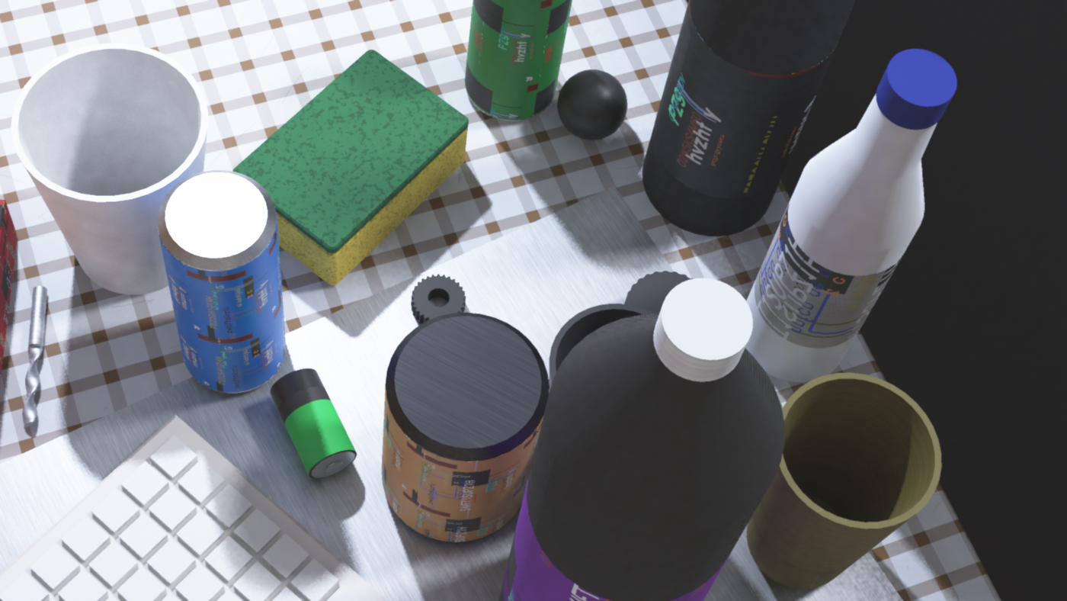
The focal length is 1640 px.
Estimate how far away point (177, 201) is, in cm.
73.8
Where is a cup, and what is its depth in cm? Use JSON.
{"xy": [846, 473], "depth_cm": 81.3}
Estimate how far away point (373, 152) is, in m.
0.874
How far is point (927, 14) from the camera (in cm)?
121.7
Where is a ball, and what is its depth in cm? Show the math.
Position in the image: (592, 104)
Edge pixels: (567, 80), (616, 129)
Apparent size = sqrt((616 - 567)^2 + (129 - 80)^2) = 69 px
Real size: about 3.9 cm
Depth = focal length * real size / apparent size = 1640 * 3.9 / 69 = 92.7 cm
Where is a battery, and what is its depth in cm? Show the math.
Position in the image: (312, 423)
Edge pixels: (288, 373), (337, 472)
Apparent size = sqrt((337 - 288)^2 + (472 - 373)^2) = 110 px
Real size: about 5.5 cm
Depth = focal length * real size / apparent size = 1640 * 5.5 / 110 = 82.0 cm
